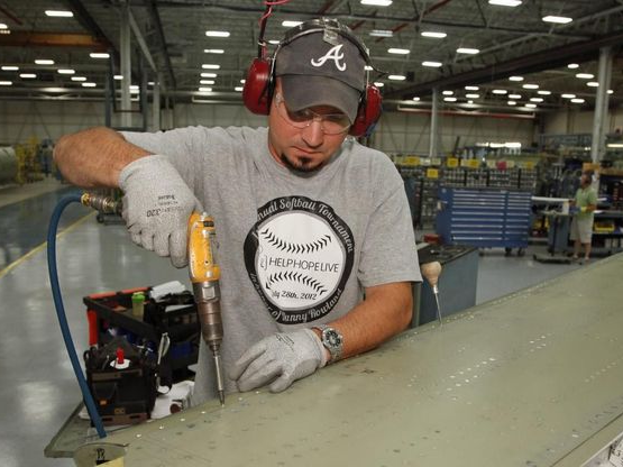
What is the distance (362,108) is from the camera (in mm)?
1561

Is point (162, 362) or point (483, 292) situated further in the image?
point (483, 292)

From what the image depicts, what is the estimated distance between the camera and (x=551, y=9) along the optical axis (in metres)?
12.0

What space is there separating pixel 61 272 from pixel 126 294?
4202 mm

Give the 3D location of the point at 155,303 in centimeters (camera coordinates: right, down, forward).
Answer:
(-100, 45, 342)

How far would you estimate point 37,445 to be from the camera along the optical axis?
318 cm

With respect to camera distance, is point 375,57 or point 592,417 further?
point 375,57

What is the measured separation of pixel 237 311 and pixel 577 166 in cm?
1391

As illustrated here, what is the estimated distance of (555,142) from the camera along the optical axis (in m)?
19.2

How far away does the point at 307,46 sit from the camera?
1.28 metres

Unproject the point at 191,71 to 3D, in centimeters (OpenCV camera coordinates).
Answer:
(-495, -671, 2206)

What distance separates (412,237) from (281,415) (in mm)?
664

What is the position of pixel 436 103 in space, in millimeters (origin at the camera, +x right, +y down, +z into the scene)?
(5041, -5242, 21102)

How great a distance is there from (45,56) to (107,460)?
23.0m

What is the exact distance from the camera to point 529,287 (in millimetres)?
2257

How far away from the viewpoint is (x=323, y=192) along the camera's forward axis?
1.45 metres

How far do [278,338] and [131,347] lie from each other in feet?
6.99

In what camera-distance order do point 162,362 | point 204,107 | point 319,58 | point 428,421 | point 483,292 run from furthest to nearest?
1. point 204,107
2. point 483,292
3. point 162,362
4. point 319,58
5. point 428,421

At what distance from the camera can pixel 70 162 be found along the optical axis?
1.34 metres

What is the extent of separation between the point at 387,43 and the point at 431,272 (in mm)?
15656

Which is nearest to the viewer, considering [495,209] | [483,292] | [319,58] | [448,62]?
[319,58]

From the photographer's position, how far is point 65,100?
2763 cm

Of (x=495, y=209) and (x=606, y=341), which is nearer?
(x=606, y=341)
